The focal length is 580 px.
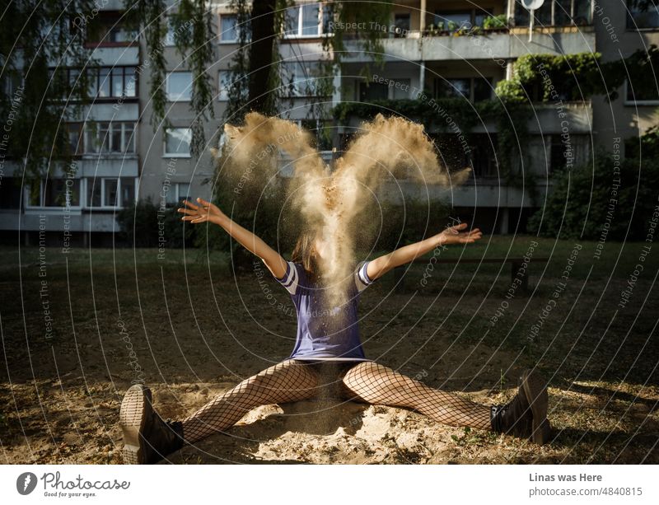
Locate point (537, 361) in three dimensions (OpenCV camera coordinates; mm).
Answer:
(1890, 988, 5293)

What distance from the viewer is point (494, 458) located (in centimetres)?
354

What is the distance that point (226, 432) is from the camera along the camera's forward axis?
146 inches

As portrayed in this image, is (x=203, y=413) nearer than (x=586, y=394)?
Yes

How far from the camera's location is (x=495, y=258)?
8062mm

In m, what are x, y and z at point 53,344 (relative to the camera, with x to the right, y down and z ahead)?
(-2.69, 0.90, 5.69)

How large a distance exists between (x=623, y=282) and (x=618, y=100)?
7.79ft

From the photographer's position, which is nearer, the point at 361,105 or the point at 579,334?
the point at 579,334

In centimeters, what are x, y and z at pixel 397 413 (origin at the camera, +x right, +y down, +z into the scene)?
(46, 109, 394)

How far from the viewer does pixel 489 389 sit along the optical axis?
4.56 meters

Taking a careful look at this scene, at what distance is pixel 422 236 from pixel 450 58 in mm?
2310

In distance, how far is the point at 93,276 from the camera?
9453 millimetres

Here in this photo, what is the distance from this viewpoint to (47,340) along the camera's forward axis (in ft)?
19.1

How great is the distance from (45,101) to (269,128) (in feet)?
8.60

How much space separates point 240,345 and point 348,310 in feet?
7.06

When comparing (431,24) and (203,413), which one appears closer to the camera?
(203,413)

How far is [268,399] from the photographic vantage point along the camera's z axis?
12.6 ft

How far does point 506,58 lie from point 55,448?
21.6ft

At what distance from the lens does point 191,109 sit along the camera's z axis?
752 centimetres

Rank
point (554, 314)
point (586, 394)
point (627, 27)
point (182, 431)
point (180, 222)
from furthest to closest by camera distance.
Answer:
point (180, 222), point (554, 314), point (627, 27), point (586, 394), point (182, 431)

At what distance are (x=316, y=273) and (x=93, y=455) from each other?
72.5 inches

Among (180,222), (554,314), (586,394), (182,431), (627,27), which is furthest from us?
(180,222)

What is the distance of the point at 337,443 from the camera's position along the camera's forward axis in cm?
373
